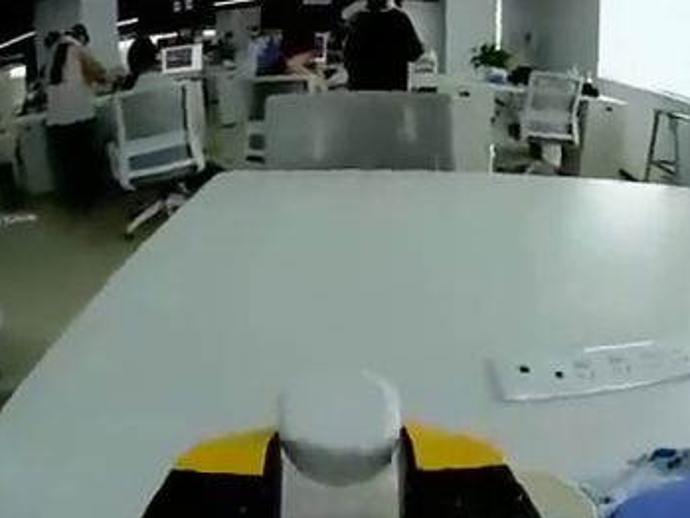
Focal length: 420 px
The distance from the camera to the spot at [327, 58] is 288.7 centimeters.
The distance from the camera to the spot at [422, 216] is 63.3 centimeters.
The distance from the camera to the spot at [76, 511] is 20.9 centimeters.
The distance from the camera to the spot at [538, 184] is 76.7 centimeters.
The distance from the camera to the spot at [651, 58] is 253.7 centimeters.
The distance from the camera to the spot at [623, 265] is 48.3 centimeters.
